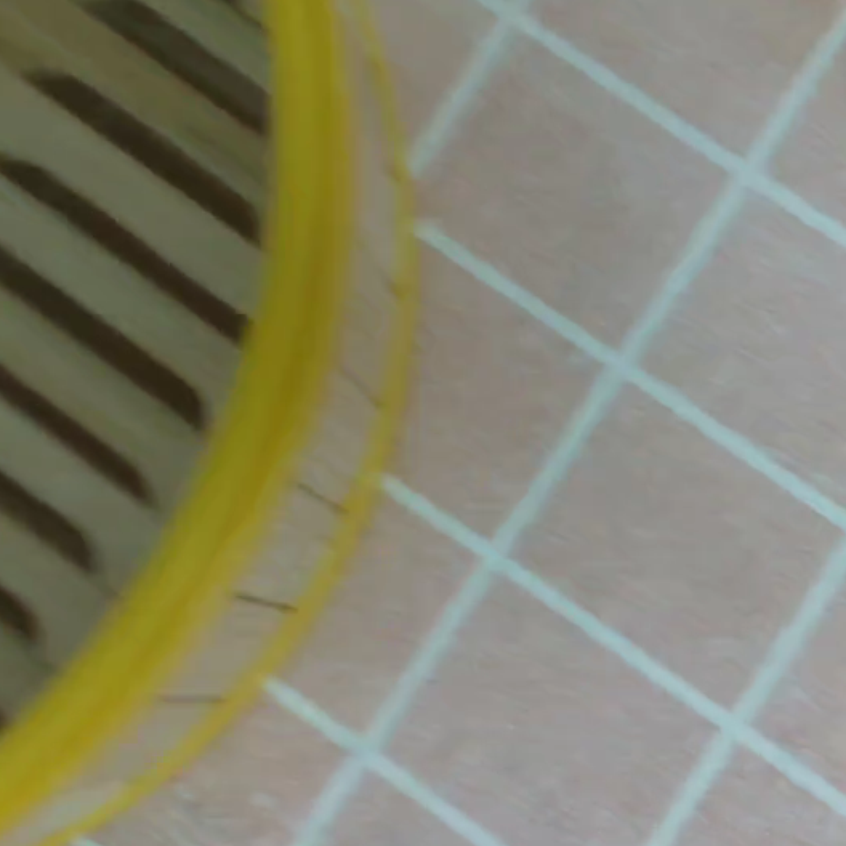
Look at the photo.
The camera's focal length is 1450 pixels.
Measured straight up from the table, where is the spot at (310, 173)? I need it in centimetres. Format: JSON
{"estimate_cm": 7.1}
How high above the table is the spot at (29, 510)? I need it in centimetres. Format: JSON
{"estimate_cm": 2.9}
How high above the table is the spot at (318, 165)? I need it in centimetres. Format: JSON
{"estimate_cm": 7.1}
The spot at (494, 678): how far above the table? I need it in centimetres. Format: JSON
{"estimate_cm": 0.0}
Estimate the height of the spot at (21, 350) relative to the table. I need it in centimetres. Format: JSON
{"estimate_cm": 3.2}
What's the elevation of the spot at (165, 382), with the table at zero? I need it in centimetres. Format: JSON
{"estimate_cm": 2.9}
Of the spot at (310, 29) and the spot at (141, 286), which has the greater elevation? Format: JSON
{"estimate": "spot at (310, 29)"}
